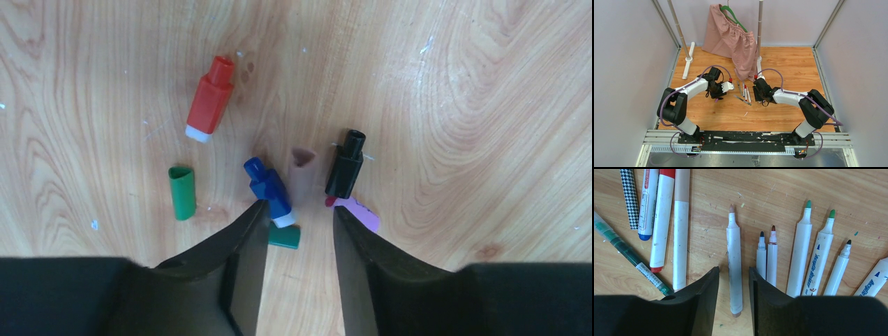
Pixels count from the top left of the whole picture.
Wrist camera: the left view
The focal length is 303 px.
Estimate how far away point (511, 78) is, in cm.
12.4
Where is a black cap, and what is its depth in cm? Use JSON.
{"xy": [345, 164], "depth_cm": 14.1}
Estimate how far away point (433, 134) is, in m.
0.141
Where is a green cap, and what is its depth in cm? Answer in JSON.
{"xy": [182, 192], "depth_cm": 16.3}
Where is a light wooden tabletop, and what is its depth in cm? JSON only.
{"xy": [474, 98], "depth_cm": 13.0}
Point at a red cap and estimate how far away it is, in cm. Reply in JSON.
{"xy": [210, 98], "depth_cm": 13.1}
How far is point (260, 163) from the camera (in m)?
0.152
